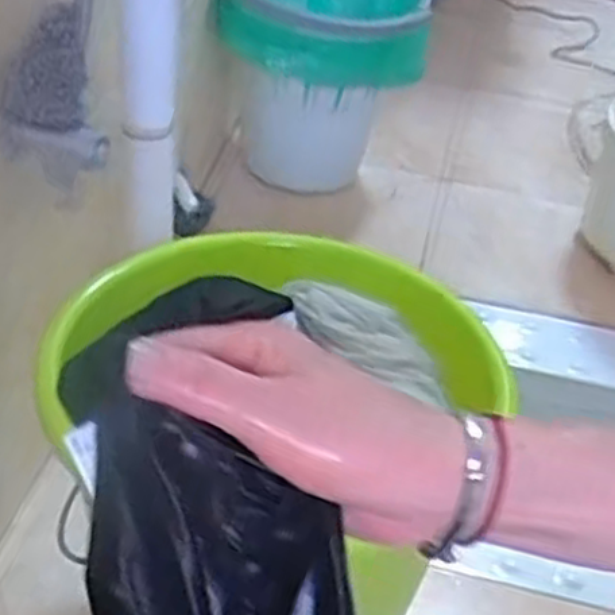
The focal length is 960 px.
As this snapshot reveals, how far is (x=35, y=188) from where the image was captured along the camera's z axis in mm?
747

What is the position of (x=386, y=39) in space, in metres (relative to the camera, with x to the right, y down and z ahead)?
(0.091, -0.311, 1.152)

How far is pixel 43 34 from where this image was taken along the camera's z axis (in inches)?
28.93

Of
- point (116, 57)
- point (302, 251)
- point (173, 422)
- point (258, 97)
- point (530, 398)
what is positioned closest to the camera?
point (173, 422)

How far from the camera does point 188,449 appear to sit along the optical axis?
0.974ft

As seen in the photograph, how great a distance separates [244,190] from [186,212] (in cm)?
29.0

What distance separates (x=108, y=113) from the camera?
0.88 m

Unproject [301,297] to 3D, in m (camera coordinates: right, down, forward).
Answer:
(-0.005, -0.007, 0.736)

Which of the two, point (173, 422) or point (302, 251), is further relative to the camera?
point (302, 251)

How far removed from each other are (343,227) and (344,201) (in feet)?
0.15

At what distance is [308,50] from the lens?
1183 millimetres

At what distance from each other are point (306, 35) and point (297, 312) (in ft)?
1.77

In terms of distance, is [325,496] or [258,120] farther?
[258,120]

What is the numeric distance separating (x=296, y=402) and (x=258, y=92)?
1029mm

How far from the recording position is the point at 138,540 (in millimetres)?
298

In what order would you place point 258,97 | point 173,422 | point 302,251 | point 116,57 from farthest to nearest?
point 258,97
point 116,57
point 302,251
point 173,422

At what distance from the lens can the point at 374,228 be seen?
4.548ft

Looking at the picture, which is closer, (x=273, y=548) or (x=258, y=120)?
(x=273, y=548)

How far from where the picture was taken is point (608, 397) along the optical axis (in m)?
1.15

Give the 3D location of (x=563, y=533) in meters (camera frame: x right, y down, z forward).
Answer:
(0.090, 0.080, 0.337)

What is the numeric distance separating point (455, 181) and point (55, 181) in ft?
2.56

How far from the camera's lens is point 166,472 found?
0.29 metres

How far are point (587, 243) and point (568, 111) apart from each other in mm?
460
